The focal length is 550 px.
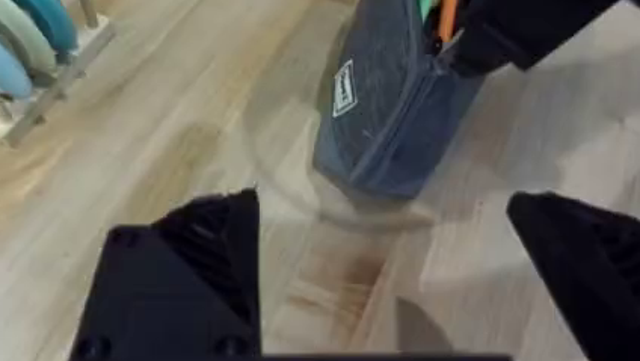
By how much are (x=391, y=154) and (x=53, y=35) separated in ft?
0.78

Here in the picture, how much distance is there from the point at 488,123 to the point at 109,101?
0.28 metres

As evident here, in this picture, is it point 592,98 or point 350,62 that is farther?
point 592,98

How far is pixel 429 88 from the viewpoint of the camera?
1.061 ft

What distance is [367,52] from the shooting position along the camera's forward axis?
1.155ft

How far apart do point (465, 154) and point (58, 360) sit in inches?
11.83

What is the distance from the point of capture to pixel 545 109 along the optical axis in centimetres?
44.2

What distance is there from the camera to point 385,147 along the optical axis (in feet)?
1.11

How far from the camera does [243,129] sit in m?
0.40

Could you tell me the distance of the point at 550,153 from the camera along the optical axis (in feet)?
1.38

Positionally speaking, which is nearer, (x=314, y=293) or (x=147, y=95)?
(x=314, y=293)

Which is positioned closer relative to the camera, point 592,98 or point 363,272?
point 363,272

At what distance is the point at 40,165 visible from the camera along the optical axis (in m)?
0.36

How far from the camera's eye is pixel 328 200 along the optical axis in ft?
1.23

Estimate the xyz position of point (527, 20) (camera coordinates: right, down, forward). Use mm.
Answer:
(85, -66, 235)

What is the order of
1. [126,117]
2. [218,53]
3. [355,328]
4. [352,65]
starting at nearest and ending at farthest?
[355,328], [352,65], [126,117], [218,53]

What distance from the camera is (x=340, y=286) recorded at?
0.35 meters

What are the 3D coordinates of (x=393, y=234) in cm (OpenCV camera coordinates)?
(4.7, 3.6, 37.0)

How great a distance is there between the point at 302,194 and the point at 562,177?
0.19 meters

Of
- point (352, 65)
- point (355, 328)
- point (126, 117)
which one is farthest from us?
point (126, 117)

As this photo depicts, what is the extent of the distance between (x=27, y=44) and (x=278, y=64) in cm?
18.4

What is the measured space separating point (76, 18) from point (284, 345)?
0.31 m

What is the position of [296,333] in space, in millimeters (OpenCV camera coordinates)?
(-14, 90, 329)
